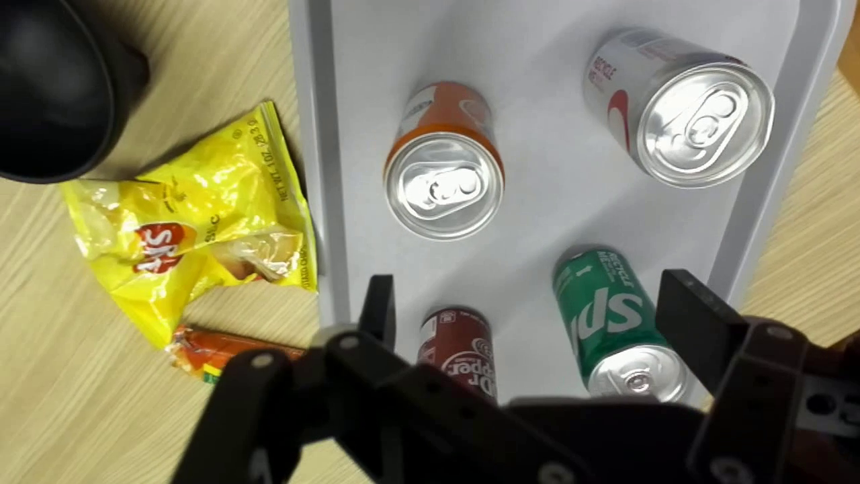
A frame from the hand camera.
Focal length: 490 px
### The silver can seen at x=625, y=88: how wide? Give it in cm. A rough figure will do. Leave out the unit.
6

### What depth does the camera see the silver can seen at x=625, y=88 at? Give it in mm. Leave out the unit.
232

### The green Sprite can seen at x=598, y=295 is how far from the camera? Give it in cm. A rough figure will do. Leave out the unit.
30

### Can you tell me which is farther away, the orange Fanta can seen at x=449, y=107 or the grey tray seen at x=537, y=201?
grey tray

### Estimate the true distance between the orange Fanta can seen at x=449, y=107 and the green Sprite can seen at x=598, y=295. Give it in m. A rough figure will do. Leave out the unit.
0.15

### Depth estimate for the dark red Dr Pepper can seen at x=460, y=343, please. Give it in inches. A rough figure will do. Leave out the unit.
13

